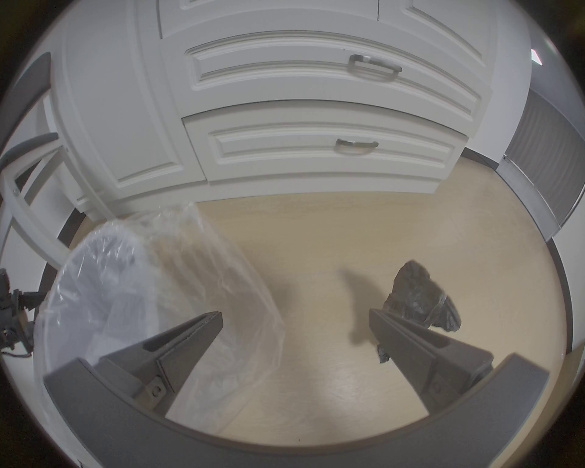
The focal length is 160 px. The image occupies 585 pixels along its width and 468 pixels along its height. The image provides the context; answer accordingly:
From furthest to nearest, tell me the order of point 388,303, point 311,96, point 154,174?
point 154,174
point 311,96
point 388,303

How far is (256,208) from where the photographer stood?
17.43 inches

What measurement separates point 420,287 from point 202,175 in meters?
0.515

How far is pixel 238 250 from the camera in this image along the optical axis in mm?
362

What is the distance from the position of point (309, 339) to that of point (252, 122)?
44.4 centimetres

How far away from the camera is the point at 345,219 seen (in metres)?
0.413

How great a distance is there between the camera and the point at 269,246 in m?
0.369

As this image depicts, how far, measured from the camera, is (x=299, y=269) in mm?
333

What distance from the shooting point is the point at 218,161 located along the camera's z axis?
1.176 ft

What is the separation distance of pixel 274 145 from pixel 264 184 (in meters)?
0.127

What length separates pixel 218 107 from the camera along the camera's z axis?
9.69 inches

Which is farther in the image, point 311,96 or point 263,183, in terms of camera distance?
point 263,183

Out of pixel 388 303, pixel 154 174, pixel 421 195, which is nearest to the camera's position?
pixel 388 303

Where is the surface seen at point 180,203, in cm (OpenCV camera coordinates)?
(-38.0, -10.6, 46.1)

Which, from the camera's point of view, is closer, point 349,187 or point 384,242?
point 384,242

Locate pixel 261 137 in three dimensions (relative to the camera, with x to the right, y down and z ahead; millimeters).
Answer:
(-70, -220, 320)

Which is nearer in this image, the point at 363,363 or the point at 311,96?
the point at 363,363

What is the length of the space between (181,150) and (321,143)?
0.346 m

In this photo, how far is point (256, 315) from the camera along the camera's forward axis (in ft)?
0.907

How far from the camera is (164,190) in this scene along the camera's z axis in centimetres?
40.9

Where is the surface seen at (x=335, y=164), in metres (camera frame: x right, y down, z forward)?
(0.112, -0.185, 0.387)

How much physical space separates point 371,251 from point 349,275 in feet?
0.294

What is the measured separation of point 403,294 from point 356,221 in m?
0.269
